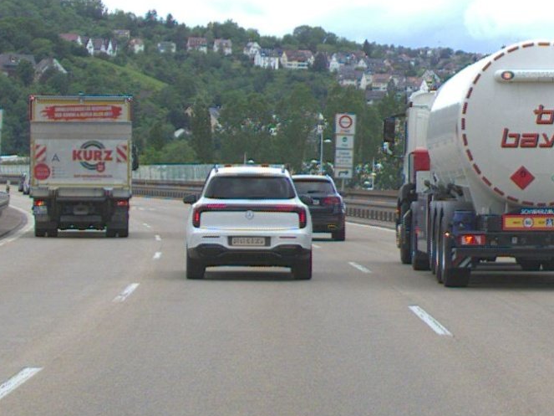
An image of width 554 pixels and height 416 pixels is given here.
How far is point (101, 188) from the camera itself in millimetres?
71001

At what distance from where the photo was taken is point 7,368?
2280cm

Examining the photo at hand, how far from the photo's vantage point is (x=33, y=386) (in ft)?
68.4

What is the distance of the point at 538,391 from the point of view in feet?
68.3

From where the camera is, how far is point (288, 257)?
135ft

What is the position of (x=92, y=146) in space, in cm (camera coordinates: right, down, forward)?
(-457, -152, 7092)

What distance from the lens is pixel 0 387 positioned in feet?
68.2

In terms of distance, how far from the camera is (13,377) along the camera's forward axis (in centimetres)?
2171

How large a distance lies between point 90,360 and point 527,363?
3.65 meters

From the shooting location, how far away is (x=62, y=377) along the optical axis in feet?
71.3

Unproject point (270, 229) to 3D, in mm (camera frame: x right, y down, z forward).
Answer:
(-91, 313, 41002)

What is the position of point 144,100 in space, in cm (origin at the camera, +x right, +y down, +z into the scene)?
(-327, -263, 7086)

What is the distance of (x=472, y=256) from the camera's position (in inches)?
1571
